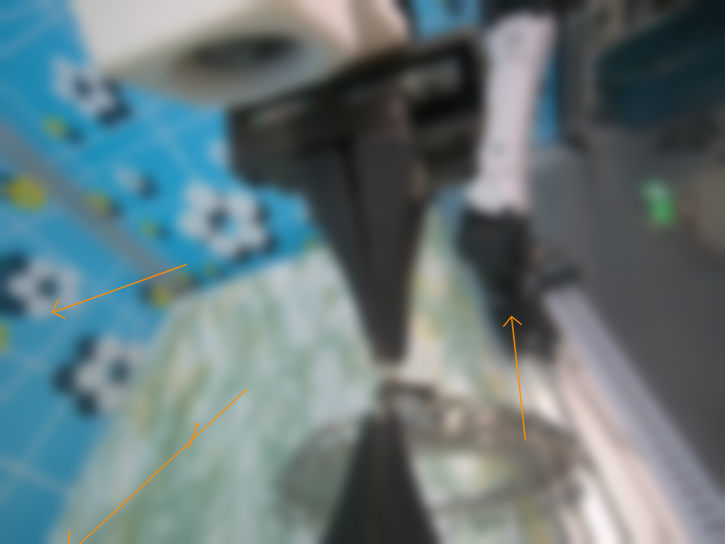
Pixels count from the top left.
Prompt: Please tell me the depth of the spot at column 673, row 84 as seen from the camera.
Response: 49 cm

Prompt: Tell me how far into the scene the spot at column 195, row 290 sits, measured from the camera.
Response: 89 cm

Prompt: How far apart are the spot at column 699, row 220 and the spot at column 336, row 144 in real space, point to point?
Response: 55 cm

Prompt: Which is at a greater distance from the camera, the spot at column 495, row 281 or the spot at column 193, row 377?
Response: the spot at column 193, row 377

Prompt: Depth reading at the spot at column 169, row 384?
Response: 62 cm

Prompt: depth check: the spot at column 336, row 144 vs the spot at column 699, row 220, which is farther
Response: the spot at column 699, row 220

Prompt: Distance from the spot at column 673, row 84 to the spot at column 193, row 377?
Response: 100 cm

